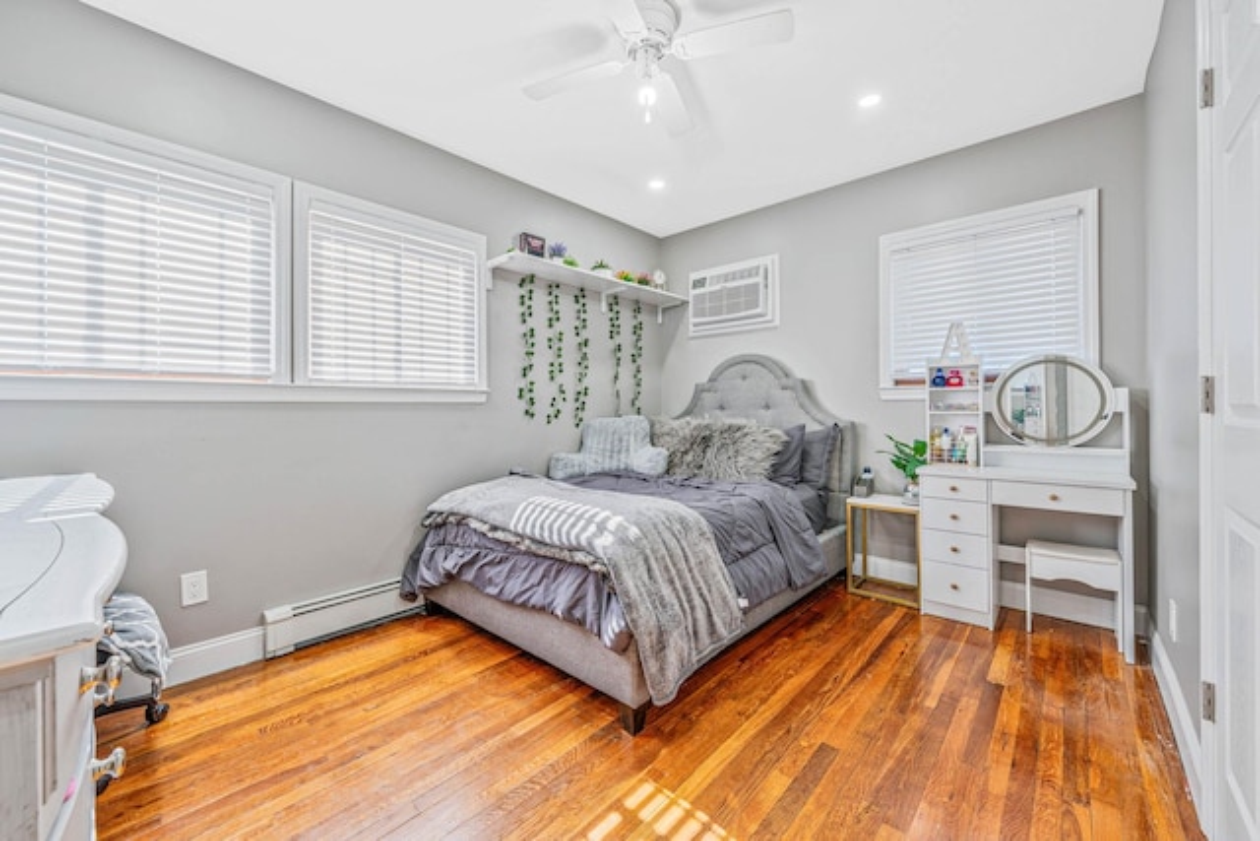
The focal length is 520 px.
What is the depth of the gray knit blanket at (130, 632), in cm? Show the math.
Opposite edges: (138, 595), (138, 675)
True size ≈ 25.6 cm
Size in pixels = 675 - 595 = 80 px
Depth = focal length × true size / size in pixels = 520 × 25.6 / 80 = 166.4 cm
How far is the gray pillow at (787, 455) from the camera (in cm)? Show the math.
Opposite edges: (793, 426), (785, 486)
True size ≈ 37.9 cm
Size in pixels = √((793 - 785)² + (486 - 426)²) = 61 px
Depth = focal length × true size / size in pixels = 520 × 37.9 / 61 = 323.1 cm
